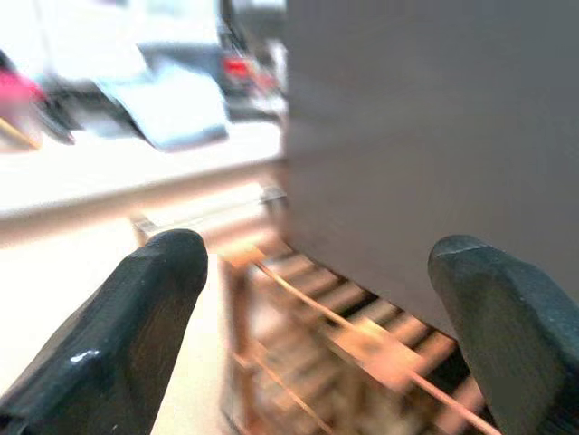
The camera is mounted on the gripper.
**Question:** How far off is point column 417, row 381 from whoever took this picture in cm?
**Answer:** 32.3

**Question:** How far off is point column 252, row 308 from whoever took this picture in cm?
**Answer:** 55.5

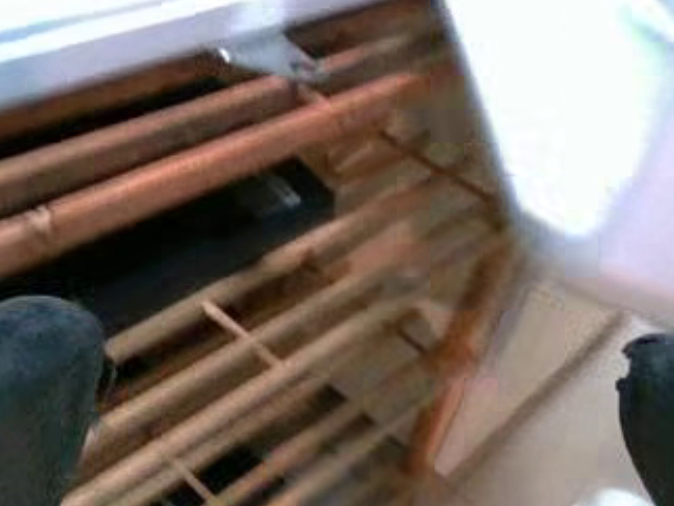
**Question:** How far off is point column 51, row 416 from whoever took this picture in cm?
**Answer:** 8.3

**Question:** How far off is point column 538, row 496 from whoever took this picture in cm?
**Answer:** 98.5

